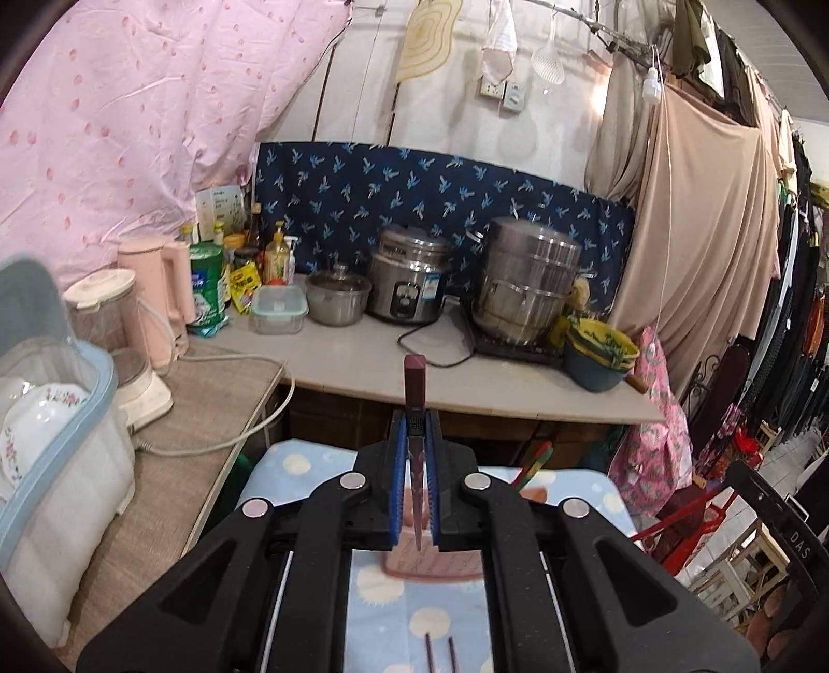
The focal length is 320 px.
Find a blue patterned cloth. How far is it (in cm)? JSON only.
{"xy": [440, 192], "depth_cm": 99.9}
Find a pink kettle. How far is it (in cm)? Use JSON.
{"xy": [166, 280], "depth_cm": 44.3}
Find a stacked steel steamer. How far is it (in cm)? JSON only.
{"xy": [528, 280], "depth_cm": 76.1}
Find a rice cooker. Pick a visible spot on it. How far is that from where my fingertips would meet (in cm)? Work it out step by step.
Where the fingertips would meet: at (415, 418), depth ≈ 13.1 cm
Rice cooker: at (409, 280), depth ≈ 85.2 cm
Ahead = object depth − fingertip depth = 85.2 − 13.1 = 72.1 cm
Right of the fingertips ≈ -1.6 cm
Down from the fingertips ≈ -18.3 cm
Total distance = √(ahead² + right² + down²) = √(72.1² + (-1.6)² + (-18.3)²) = 74.4 cm
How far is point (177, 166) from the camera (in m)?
0.550
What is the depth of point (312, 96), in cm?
90.9
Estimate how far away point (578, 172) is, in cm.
106.0
